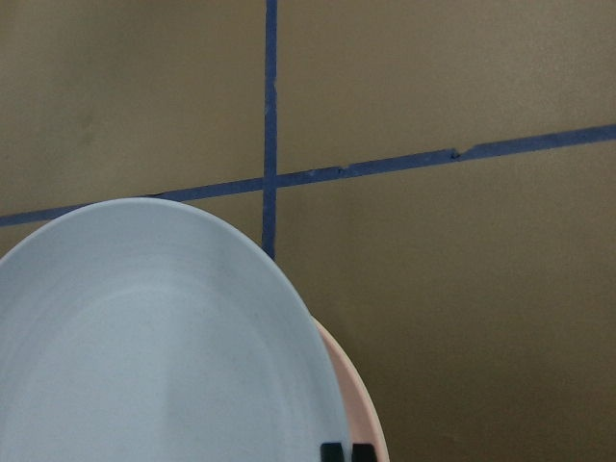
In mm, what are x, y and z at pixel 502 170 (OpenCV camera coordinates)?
(118, -36, 271)

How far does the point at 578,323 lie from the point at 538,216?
0.063 m

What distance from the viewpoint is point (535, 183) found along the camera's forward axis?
0.263 meters

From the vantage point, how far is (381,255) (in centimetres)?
27.6

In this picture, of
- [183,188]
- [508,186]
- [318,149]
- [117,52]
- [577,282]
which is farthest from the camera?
[117,52]

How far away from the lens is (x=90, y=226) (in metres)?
0.203

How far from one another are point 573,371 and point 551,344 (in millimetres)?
16

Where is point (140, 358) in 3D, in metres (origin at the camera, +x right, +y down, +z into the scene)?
(-0.077, 0.058, 0.202)

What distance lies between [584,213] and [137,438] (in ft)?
0.843

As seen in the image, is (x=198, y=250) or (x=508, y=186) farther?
(x=508, y=186)

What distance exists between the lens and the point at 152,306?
20.5 cm

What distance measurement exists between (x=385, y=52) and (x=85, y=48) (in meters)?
0.294

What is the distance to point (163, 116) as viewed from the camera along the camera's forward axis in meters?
0.368

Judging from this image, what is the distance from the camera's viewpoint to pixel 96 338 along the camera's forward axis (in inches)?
8.20

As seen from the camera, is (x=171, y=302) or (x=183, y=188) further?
(x=183, y=188)

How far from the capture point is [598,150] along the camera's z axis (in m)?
0.258

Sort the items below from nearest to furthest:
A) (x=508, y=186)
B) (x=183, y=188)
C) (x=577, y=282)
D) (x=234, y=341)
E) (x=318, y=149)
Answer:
1. (x=234, y=341)
2. (x=577, y=282)
3. (x=508, y=186)
4. (x=318, y=149)
5. (x=183, y=188)

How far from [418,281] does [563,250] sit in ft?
0.265

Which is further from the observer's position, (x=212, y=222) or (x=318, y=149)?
(x=318, y=149)

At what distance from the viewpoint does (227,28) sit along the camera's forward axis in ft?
1.244

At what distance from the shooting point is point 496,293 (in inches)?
9.87

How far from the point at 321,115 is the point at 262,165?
0.056m

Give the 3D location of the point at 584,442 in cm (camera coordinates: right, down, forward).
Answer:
(13.5, 10.4, 21.7)
